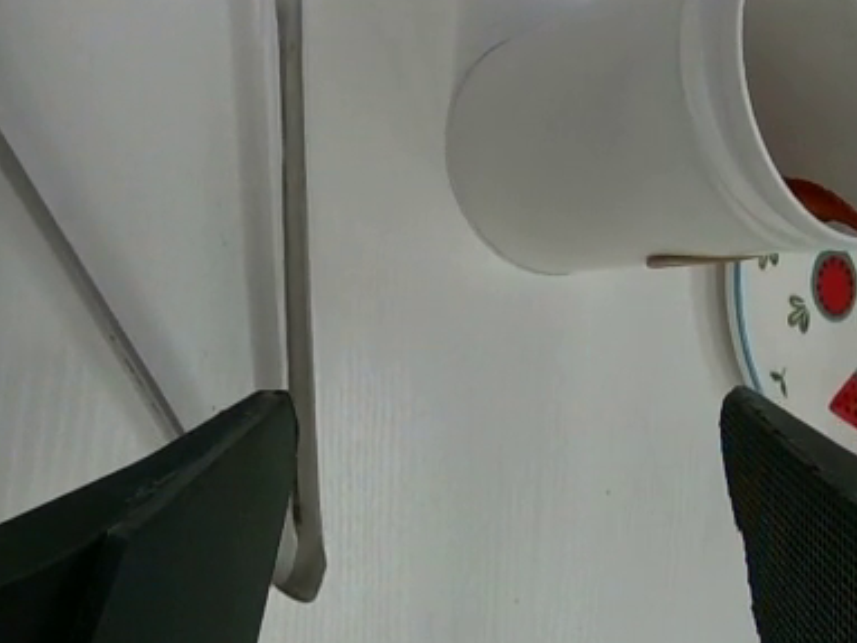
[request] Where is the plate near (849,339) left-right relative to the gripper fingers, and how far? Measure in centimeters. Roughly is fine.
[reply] It's 20 cm right.
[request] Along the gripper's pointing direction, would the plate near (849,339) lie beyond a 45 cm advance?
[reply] no
